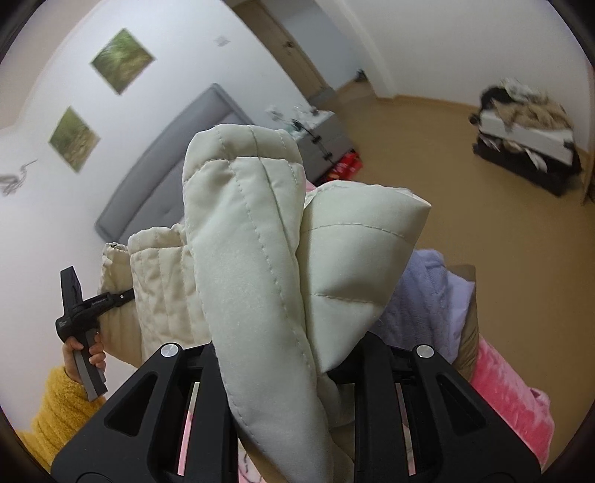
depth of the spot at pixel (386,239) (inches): 2.9
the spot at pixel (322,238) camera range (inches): 3.1
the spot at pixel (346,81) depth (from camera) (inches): 120.3
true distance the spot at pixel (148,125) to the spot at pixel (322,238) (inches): 75.6
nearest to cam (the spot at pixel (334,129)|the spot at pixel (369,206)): spot at pixel (369,206)
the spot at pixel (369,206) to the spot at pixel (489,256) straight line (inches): 41.1
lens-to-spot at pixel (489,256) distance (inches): 28.5
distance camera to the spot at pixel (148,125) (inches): 53.2
